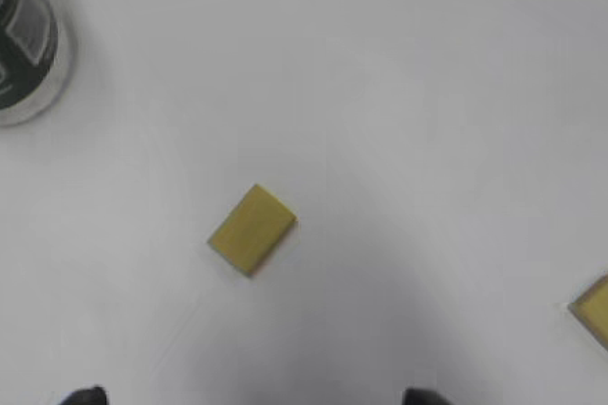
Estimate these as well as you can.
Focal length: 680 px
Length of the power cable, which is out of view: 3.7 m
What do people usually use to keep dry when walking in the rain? An umbrella or raincoat
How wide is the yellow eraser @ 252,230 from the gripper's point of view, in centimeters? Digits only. 3
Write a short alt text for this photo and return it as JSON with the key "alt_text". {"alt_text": "Yellowish blocks on a pale surface, seen from above"}
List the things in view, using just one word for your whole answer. Blocks
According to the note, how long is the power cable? The power cable is 3.7 m long.
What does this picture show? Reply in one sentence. It shows a plain white or light grey surface with yellowish blocks on it, part of a dark, rounded object in a corner, and dark tips at the bottom edge.
